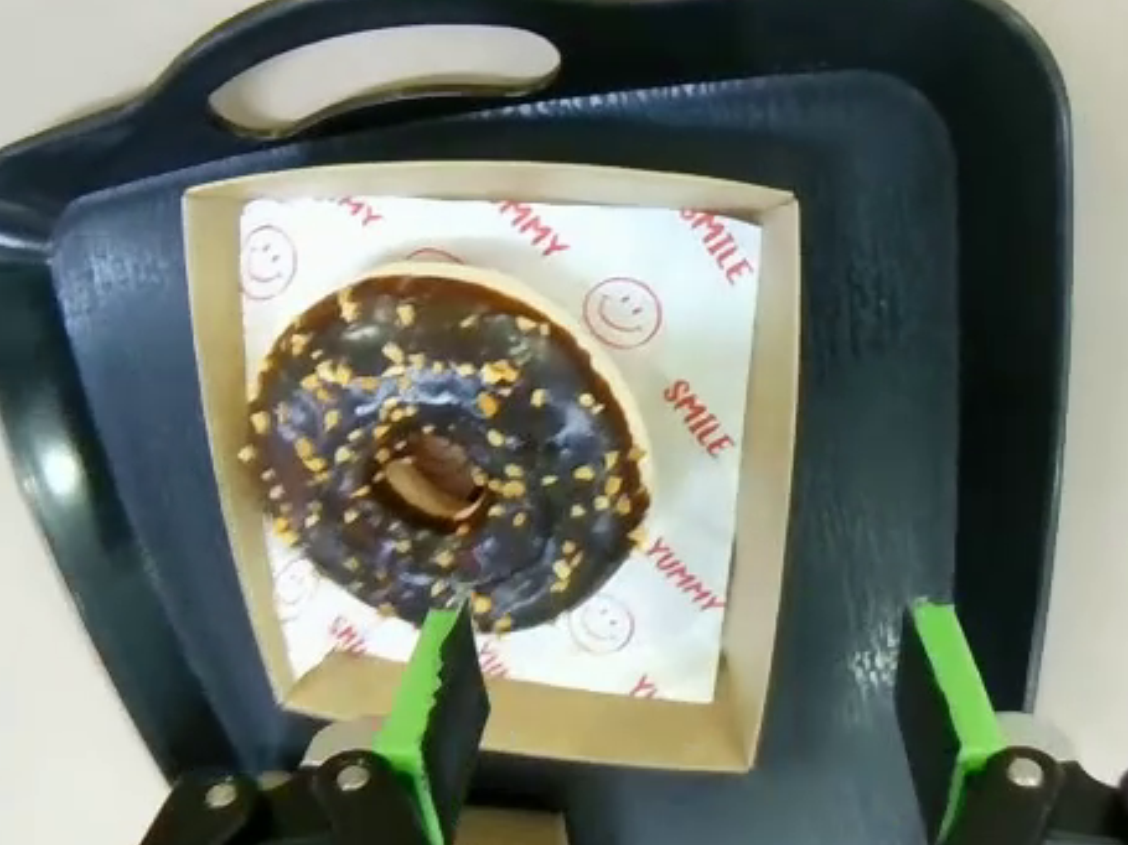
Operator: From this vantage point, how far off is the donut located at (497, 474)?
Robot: Somewhere near 0.196m.
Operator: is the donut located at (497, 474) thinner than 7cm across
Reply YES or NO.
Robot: NO
